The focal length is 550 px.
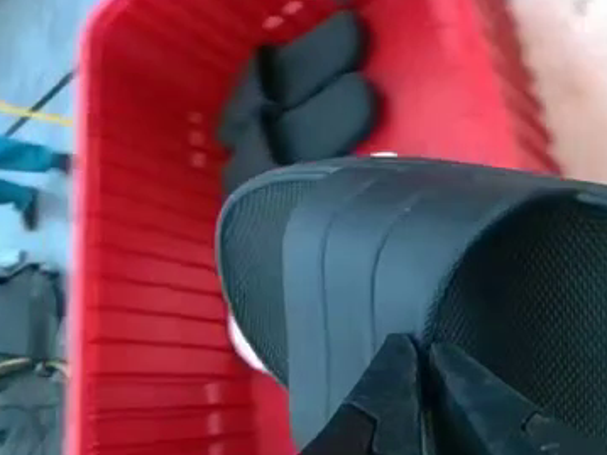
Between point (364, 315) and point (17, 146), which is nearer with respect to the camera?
point (364, 315)

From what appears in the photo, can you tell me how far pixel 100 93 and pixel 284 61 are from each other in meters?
0.21

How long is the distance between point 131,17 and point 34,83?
11.615 feet

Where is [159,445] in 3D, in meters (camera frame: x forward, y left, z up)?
(0.539, 0.138, -0.212)

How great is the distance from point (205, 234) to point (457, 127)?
12.67 inches

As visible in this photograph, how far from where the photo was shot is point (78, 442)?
1.602ft

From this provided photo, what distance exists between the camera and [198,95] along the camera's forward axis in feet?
2.41

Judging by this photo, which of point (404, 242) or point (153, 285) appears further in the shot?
point (153, 285)

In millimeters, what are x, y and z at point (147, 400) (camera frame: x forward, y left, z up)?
(548, 150, -169)

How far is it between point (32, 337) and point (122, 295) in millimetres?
2653

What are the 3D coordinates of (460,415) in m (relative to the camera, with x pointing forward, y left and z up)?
(0.073, -0.022, -0.026)

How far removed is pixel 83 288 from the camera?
542mm

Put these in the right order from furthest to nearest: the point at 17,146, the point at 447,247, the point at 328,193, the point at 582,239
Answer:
the point at 17,146 > the point at 328,193 > the point at 582,239 > the point at 447,247

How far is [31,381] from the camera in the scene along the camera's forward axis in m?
2.90

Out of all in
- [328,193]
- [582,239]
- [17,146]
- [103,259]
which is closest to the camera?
[582,239]

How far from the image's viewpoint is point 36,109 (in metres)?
3.67

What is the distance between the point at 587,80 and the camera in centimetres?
45.0

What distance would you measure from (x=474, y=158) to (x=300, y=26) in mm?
289

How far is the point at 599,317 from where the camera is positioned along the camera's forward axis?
0.437 feet

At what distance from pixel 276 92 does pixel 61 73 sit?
326.9 cm

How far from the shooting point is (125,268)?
58.0 centimetres

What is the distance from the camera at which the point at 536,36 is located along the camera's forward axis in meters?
0.49

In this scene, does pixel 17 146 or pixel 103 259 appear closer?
pixel 103 259
